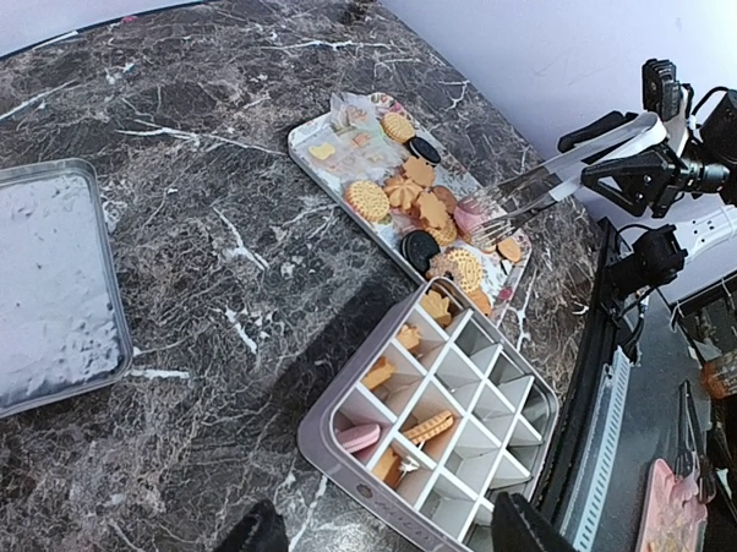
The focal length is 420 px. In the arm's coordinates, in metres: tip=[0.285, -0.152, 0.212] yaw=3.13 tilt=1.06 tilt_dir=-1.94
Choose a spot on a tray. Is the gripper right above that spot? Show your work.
Tray: pixel (463, 370)
Where the gripper would land: (228, 512)
Error right in the picture: about 0.170 m
Error up in the picture: about 0.121 m
Picture right, in the arm's axes = (cos(yaw), sin(yaw)) = (cos(3.13), sin(3.13)) = (-1.000, 0.012)
Picture up, in the arm's axes = (-sin(yaw), cos(yaw)) = (-0.012, -1.000)
Move = error right * picture right + error up * picture up = 0.170 * (-1.000, 0.012) + 0.121 * (-0.012, -1.000) = (-0.171, -0.119) m
Goal = tip + move = (0.285, -0.152) + (-0.171, -0.119) = (0.114, -0.271) m
Distance to move = sqrt((-0.171)^2 + (-0.119)^2) = 0.208 m
Lined up (within 0.02 m)? 0.208 >= 0.02, so no
